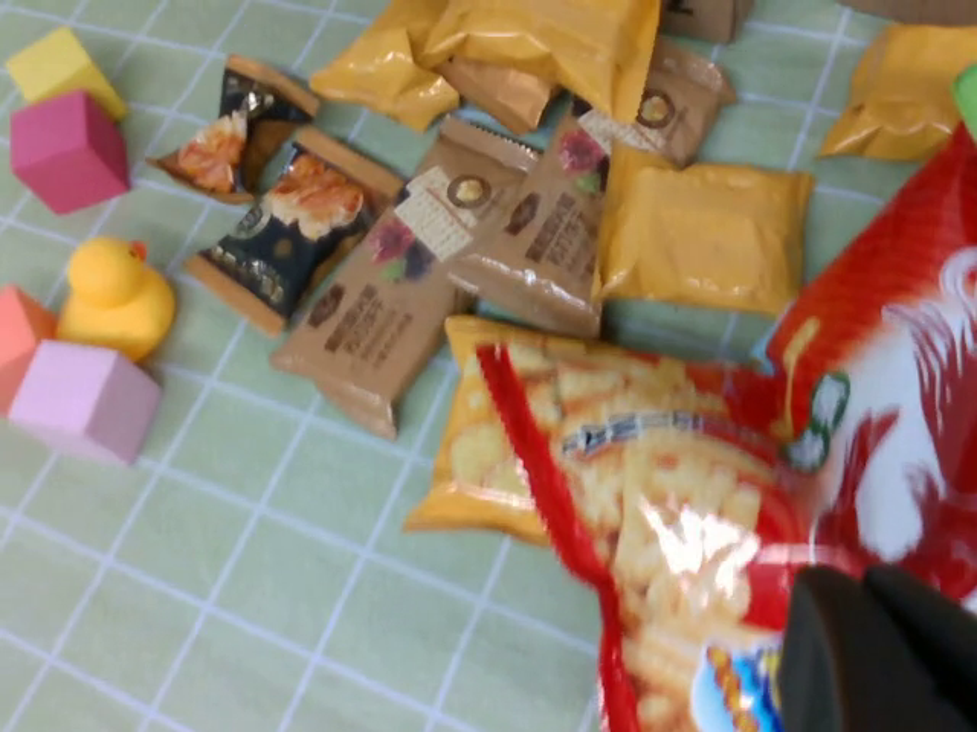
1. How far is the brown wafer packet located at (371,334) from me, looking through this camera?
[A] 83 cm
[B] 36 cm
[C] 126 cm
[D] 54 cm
B
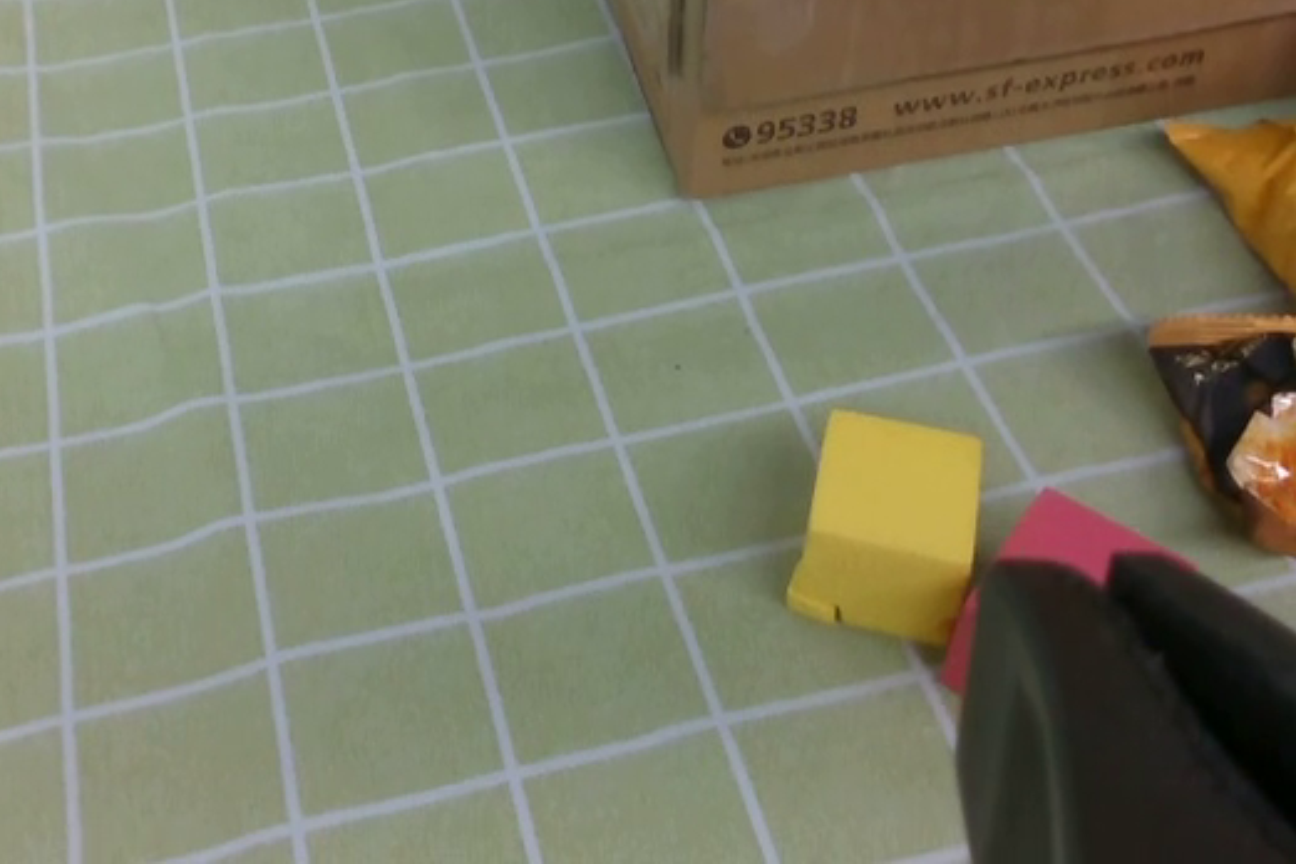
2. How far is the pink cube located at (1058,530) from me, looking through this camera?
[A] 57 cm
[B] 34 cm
B
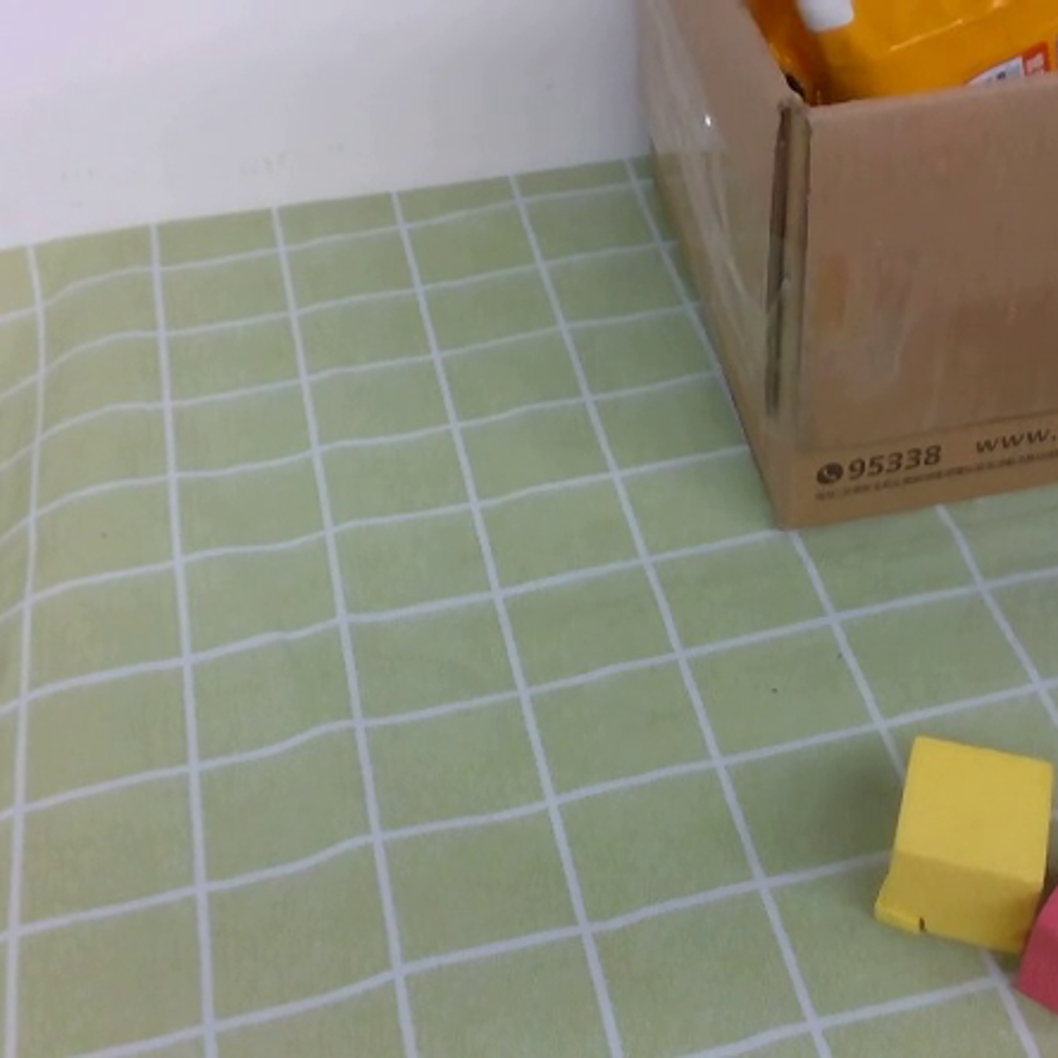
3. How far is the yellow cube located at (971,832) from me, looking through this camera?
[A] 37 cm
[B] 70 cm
A
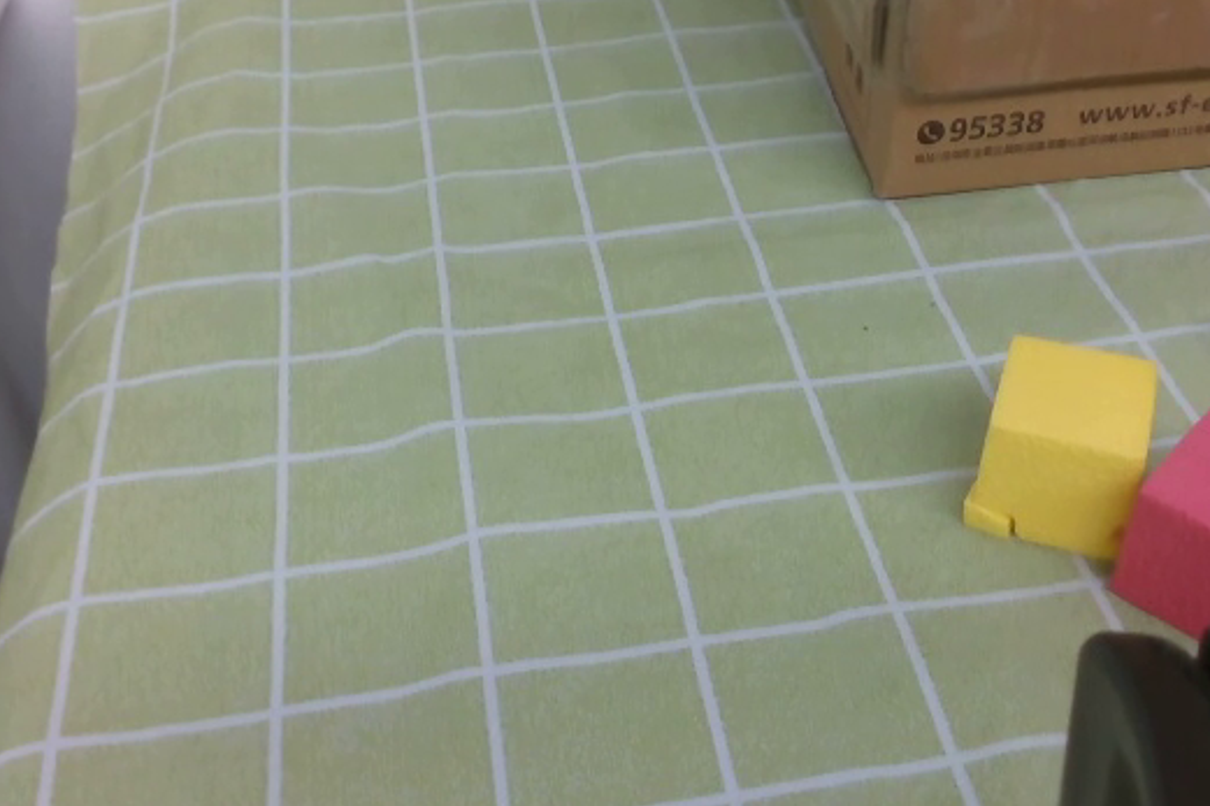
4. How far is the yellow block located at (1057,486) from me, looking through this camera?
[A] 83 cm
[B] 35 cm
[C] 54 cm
B
